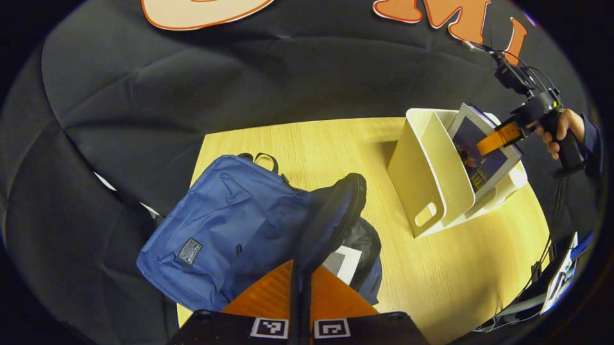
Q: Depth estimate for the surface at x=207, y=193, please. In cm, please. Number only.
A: 33.4
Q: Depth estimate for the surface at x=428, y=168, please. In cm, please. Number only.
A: 33.6
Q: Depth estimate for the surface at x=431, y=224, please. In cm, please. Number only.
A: 33.4
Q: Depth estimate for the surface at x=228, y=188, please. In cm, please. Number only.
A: 34.8
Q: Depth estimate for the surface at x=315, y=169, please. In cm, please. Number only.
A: 52.2
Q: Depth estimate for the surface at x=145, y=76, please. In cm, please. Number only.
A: 30.5
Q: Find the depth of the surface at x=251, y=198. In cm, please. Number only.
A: 34.4
